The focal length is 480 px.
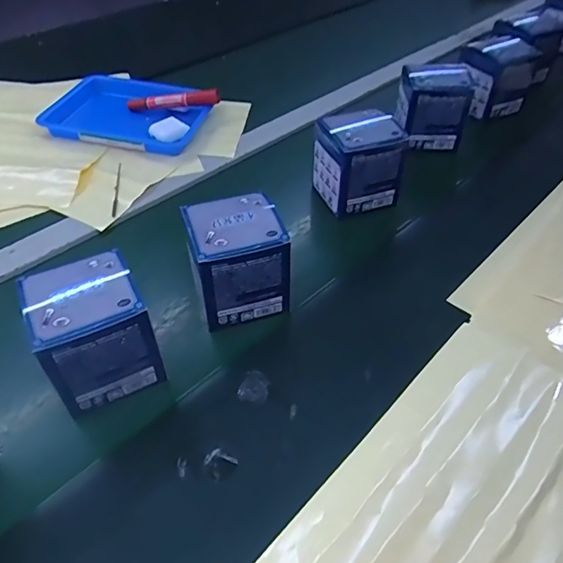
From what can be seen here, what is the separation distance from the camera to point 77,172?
23.39 inches

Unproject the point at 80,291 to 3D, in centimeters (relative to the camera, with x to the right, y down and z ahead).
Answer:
(-15.0, 0.7, 35.8)

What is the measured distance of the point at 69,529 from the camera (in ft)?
1.15

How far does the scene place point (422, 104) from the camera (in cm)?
61.9

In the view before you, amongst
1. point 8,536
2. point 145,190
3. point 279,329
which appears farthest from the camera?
point 145,190

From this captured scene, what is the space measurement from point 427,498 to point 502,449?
70mm

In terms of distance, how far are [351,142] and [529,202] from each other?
0.49 metres

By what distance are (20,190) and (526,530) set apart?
61.1 cm

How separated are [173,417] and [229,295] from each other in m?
0.11

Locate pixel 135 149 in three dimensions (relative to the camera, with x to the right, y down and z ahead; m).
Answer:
(-0.198, -0.179, 0.652)

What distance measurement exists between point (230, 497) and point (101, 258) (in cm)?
20.8

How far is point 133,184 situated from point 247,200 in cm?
22.5

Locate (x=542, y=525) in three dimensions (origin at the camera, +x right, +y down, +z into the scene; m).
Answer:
(0.173, 0.162, 0.317)

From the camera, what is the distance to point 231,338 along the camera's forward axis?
1.501ft

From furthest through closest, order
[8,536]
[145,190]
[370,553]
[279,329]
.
[145,190] → [279,329] → [8,536] → [370,553]

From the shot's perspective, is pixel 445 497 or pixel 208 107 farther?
pixel 208 107

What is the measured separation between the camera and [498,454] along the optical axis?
13.70 inches

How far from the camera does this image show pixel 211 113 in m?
0.71

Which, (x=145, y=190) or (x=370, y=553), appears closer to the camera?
(x=370, y=553)

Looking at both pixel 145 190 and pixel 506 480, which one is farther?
pixel 145 190

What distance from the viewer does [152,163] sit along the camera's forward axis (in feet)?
2.09

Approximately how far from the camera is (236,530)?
33.1 cm

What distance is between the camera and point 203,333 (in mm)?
457
